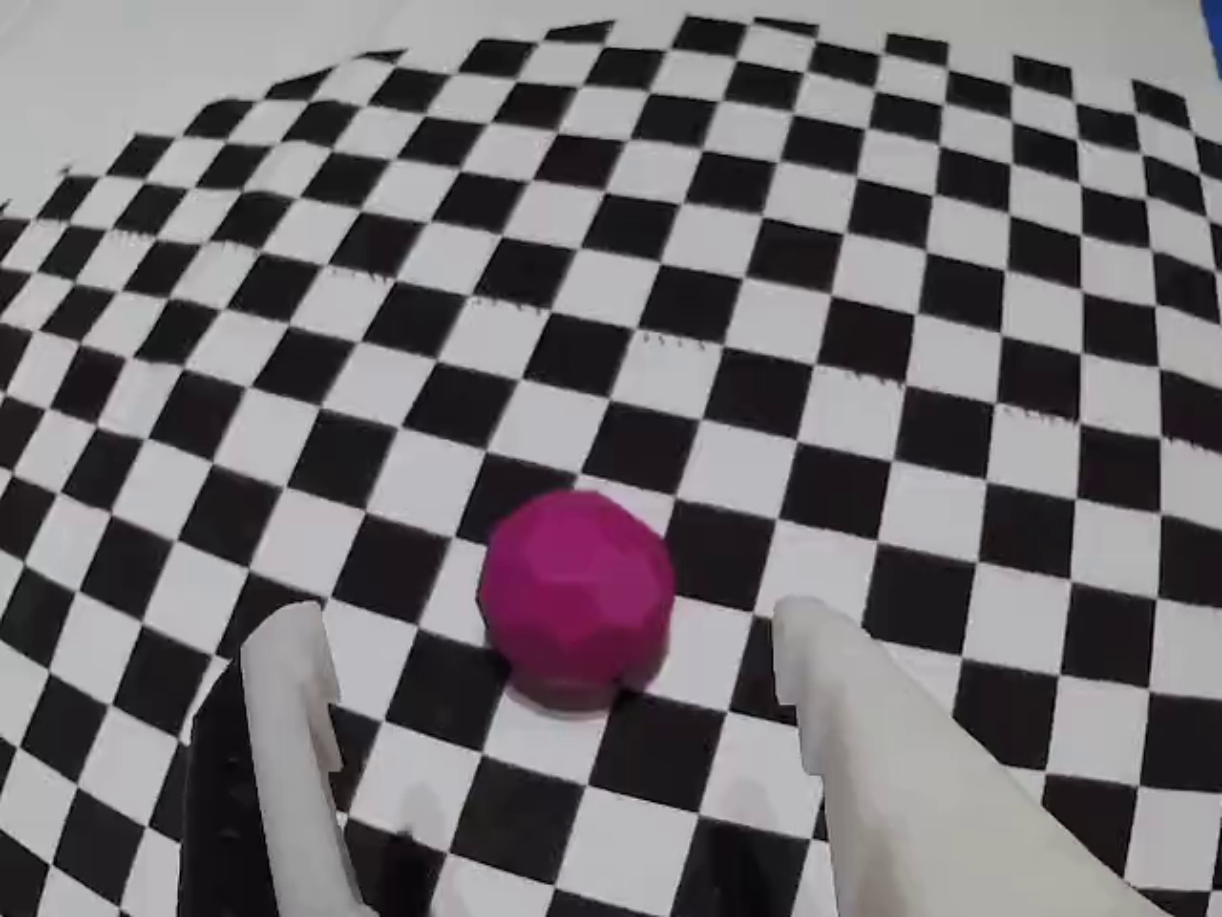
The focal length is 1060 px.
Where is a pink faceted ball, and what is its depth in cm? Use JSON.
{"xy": [573, 589], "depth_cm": 16.4}
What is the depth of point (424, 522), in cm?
20.4
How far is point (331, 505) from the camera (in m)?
0.205
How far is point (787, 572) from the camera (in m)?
0.198
